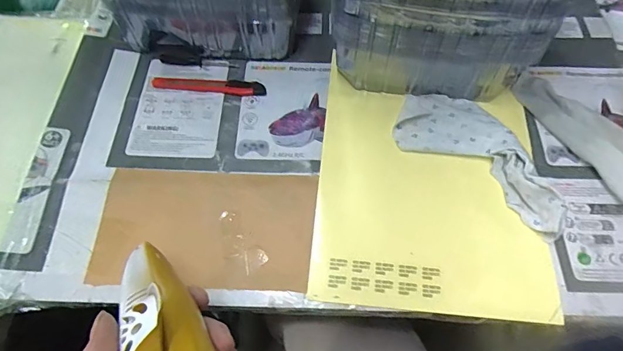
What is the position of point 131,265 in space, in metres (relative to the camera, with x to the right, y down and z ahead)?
(-0.126, 0.063, 0.297)

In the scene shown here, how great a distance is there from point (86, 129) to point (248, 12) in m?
0.20

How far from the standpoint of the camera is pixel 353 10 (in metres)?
0.37

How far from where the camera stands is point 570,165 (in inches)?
16.40

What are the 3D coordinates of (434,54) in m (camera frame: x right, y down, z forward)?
(0.114, -0.112, 0.392)

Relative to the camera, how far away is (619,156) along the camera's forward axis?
1.321 feet

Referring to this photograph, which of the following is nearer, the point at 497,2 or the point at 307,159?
the point at 497,2

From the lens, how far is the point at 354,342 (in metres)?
0.42

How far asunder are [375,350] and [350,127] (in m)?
0.23

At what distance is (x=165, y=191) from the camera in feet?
1.24

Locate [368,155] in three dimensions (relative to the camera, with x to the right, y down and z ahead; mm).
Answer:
(57, -20, 419)

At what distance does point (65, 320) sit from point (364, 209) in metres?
0.28

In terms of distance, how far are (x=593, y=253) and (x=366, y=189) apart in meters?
0.21

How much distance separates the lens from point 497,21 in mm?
357

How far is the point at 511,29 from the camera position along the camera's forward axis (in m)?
0.36

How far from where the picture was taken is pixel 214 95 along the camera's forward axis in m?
0.46

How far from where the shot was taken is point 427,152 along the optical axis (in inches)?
16.43

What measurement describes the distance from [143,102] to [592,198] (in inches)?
18.17

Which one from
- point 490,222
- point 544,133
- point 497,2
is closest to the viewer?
point 497,2

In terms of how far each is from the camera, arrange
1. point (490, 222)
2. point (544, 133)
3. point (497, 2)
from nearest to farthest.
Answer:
1. point (497, 2)
2. point (490, 222)
3. point (544, 133)

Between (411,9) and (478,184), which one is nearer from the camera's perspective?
(411,9)

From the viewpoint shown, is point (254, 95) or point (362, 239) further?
point (254, 95)

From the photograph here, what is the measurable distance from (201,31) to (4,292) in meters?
0.30
